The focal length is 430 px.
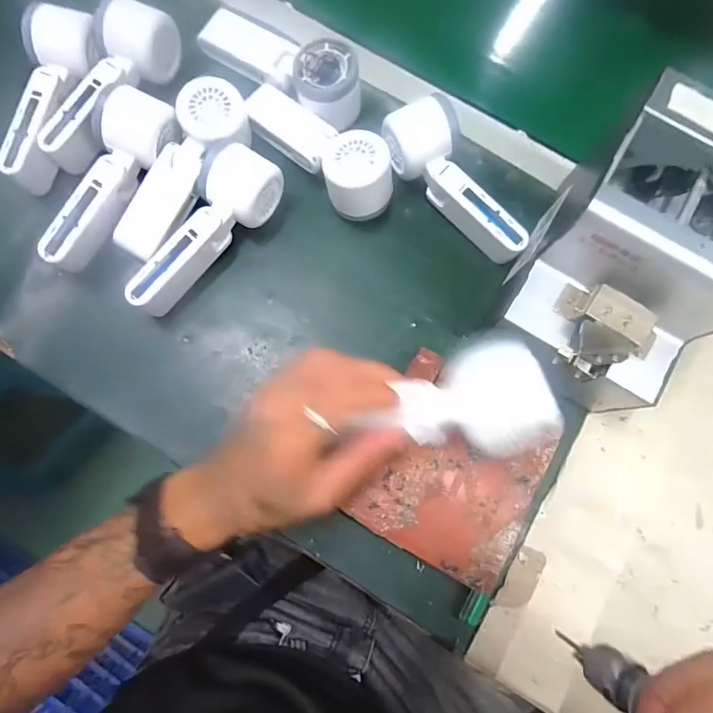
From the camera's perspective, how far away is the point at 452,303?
400 millimetres

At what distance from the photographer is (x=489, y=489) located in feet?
1.07

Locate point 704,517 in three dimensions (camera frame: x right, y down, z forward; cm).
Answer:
(29.4, 13.7, 36.6)

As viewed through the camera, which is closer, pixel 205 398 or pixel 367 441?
pixel 367 441

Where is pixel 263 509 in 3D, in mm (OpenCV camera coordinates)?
(-56, 92, 257)

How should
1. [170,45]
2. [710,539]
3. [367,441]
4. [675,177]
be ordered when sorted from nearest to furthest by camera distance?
[367,441] < [675,177] < [710,539] < [170,45]

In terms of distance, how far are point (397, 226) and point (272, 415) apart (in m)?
0.25

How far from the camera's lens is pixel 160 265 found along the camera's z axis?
354mm

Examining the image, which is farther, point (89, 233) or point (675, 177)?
point (89, 233)

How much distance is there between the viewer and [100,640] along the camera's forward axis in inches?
11.23

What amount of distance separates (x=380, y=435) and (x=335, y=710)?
0.893 ft

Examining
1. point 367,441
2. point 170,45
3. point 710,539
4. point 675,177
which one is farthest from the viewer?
point 170,45

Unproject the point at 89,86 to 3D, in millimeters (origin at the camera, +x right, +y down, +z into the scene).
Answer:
(-233, -235, 382)

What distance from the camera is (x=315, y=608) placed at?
0.45 meters

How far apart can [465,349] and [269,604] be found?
0.35m

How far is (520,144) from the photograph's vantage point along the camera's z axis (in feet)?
1.43

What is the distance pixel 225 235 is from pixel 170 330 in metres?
0.10

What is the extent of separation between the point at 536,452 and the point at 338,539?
0.563 feet

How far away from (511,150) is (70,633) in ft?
1.75

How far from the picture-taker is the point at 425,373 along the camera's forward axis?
0.34 m

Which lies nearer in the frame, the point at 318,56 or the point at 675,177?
the point at 675,177

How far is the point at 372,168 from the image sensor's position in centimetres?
36.3

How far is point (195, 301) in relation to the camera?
15.45 inches
